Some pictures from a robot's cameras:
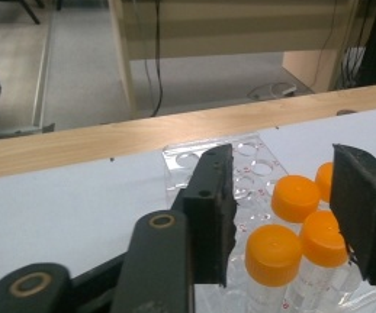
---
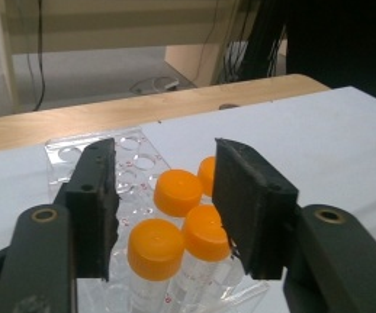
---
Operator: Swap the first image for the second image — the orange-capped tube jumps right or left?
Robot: left
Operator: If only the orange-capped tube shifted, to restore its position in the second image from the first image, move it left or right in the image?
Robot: left
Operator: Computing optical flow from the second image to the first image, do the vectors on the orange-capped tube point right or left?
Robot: right
